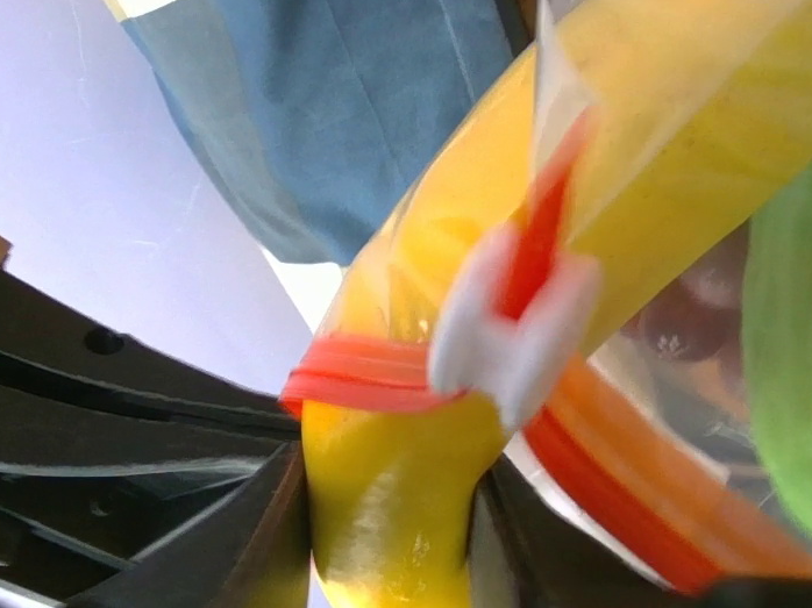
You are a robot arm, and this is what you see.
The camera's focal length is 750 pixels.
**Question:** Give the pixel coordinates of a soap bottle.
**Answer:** no soap bottle in this image

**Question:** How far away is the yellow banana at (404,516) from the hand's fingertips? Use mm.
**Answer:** 30 mm

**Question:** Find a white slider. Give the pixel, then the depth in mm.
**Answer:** (508,331), 106 mm

